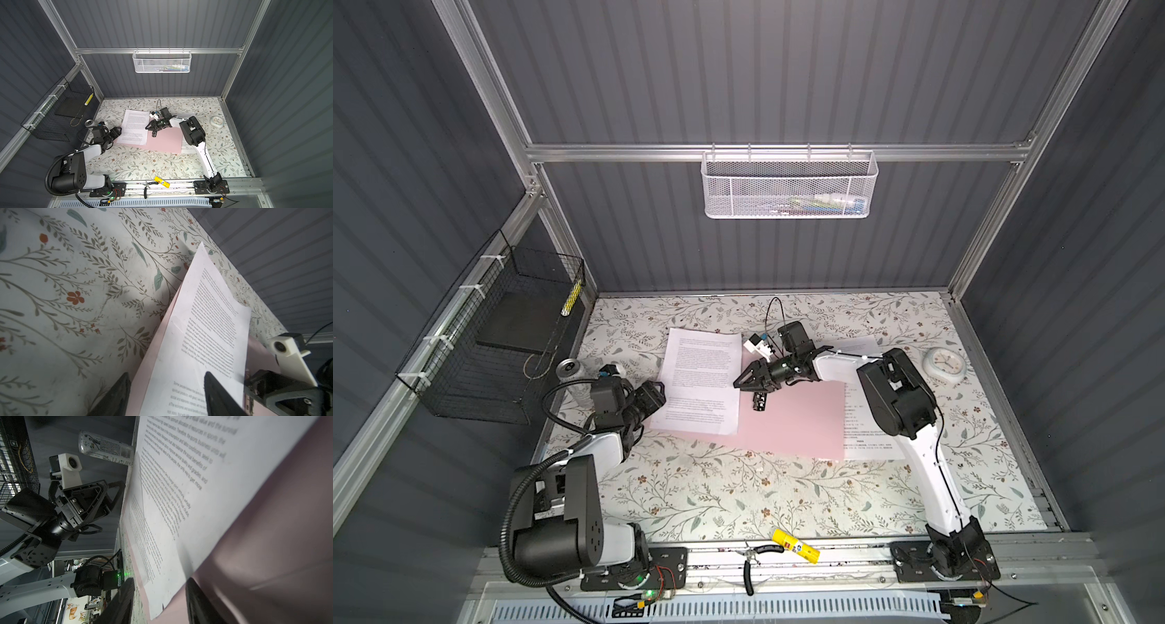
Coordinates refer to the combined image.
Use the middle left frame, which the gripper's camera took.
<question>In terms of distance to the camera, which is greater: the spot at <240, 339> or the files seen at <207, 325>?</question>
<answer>The spot at <240, 339></answer>
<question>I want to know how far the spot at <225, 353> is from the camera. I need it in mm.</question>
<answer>About 223mm</answer>
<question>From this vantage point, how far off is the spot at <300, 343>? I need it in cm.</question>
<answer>About 22.1cm</answer>
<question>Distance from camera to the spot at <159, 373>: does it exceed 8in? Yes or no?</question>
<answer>No</answer>
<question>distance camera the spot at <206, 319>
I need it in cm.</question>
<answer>About 20.8cm</answer>
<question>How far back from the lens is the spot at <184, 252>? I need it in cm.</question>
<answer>About 25.7cm</answer>
